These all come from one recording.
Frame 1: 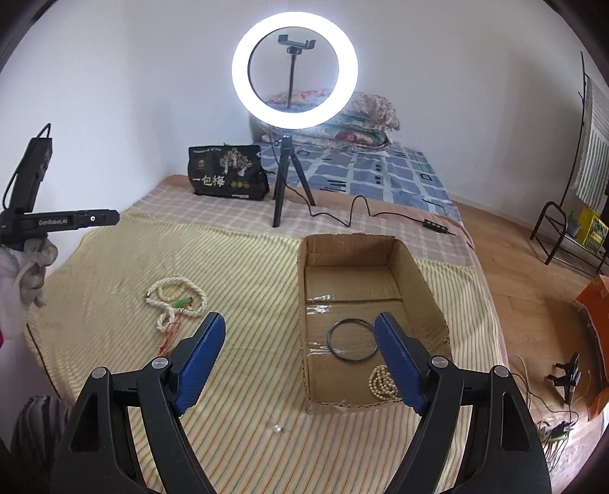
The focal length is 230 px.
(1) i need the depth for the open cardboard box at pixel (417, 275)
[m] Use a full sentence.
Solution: The range from the camera to the open cardboard box at pixel (417, 275) is 0.311 m.
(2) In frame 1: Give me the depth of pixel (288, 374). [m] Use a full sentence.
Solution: The camera is separated from pixel (288, 374) by 0.257 m.
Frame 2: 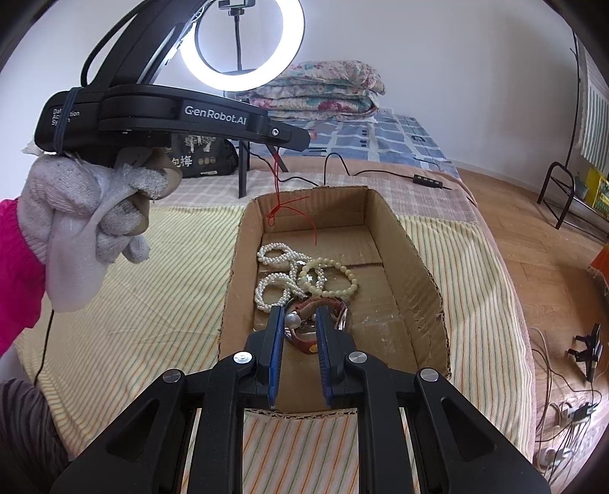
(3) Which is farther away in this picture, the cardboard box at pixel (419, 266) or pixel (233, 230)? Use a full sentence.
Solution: Comparing pixel (233, 230) and the cardboard box at pixel (419, 266), the more distant object is pixel (233, 230).
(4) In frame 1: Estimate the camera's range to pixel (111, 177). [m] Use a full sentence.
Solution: From the lens, pixel (111, 177) is about 0.489 m away.
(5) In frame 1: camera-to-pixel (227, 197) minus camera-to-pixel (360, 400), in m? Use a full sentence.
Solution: Measured from the camera, pixel (227, 197) sits behind pixel (360, 400) by 0.390 m.
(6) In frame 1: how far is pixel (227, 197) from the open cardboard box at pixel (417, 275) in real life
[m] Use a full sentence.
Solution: The straight-line distance between the open cardboard box at pixel (417, 275) and pixel (227, 197) is 0.513 m.
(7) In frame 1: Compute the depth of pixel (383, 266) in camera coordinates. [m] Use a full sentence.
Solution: The depth of pixel (383, 266) is 0.397 m.
